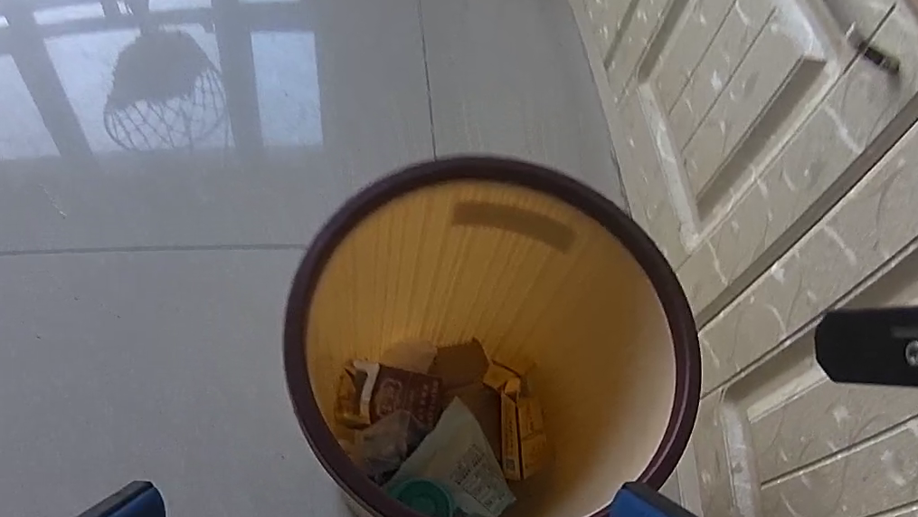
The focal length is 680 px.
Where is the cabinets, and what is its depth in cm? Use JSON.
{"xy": [752, 79], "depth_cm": 45.0}
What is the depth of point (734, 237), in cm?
49.4
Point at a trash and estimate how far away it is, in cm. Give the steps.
Pixel: (444, 423)
Endpoints: (419, 443), (504, 510)
Apparent size = √((504 − 419)² + (510 − 443)²) = 108 px
Actual size ≈ 8.7 cm
Depth = focal length × actual size / apparent size = 680 × 8.7 / 108 = 54.8 cm
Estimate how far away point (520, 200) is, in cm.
44.8
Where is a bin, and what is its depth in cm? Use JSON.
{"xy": [670, 305], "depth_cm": 40.3}
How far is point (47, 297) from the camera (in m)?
0.651
